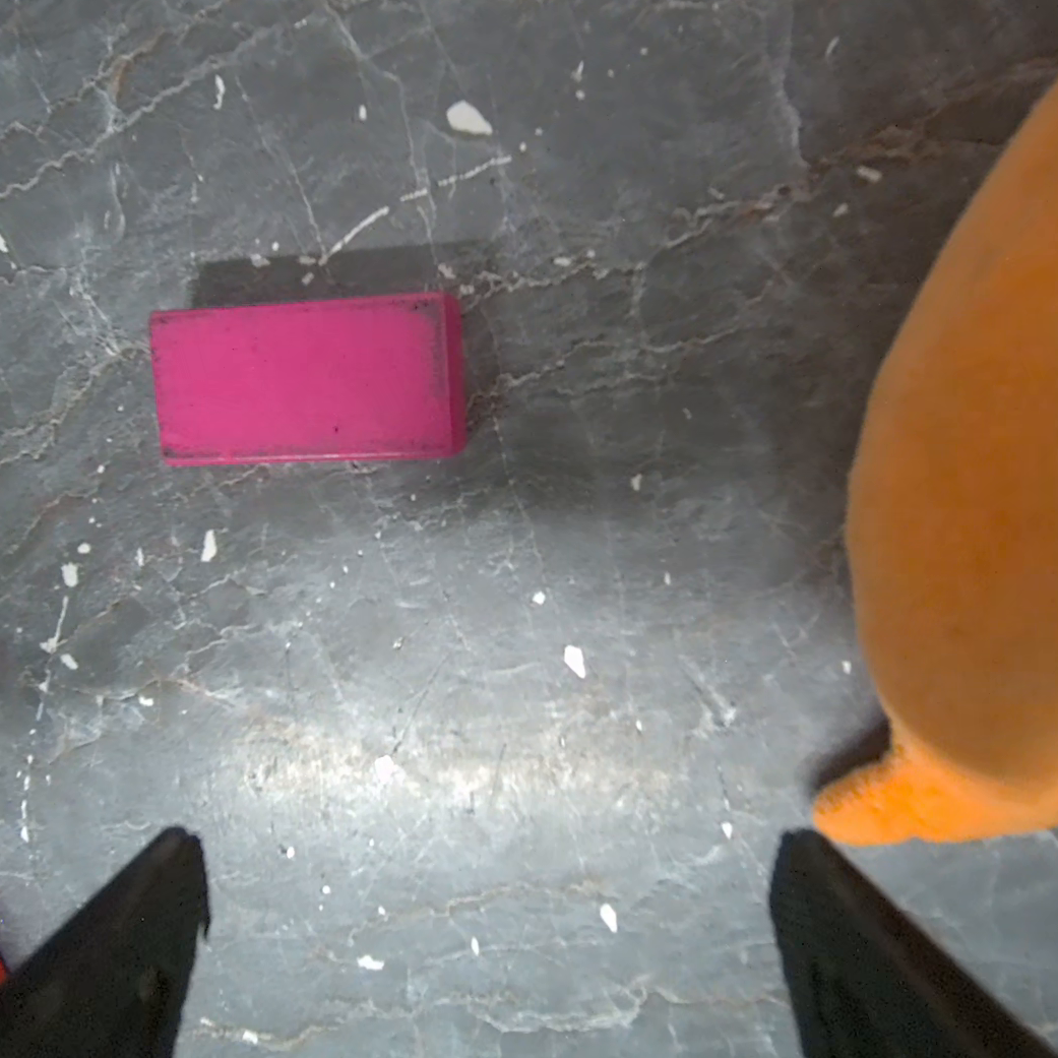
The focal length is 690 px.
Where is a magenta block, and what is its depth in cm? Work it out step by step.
Location: (334, 377)
Edge pixels: (154, 391), (462, 373)
Apparent span = √((462 − 154)² + (391 − 373)²) = 309 px
Actual span ≈ 6.1 cm
Depth = focal length × actual span ÷ apparent span = 690 × 6.1 ÷ 309 = 13.6 cm
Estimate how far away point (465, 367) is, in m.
0.142
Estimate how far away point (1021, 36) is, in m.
0.120
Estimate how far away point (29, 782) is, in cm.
17.2
